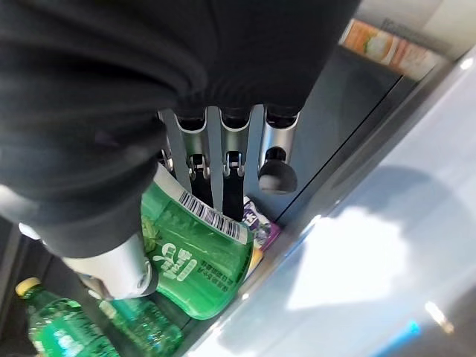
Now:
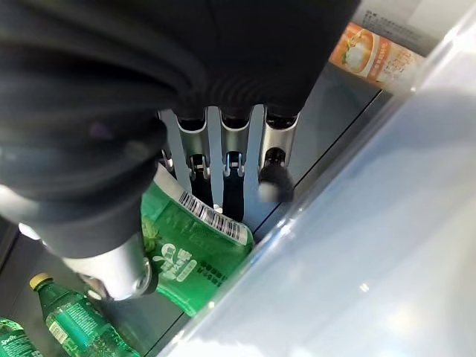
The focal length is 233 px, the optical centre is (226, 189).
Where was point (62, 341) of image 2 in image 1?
[112, 315]
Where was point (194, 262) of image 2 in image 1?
moved
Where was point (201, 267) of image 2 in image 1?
moved
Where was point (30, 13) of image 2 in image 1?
on the gripper
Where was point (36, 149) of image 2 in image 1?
on the gripper
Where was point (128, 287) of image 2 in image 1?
on the gripper
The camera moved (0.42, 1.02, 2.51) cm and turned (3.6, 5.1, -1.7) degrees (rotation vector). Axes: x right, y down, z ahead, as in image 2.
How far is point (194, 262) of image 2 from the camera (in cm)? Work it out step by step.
Match in image 1: it moved, so can't triangulate
Estimated depth: about 10.3 cm
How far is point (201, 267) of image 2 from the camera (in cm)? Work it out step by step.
Match in image 1: it moved, so can't triangulate
Estimated depth: about 10.4 cm
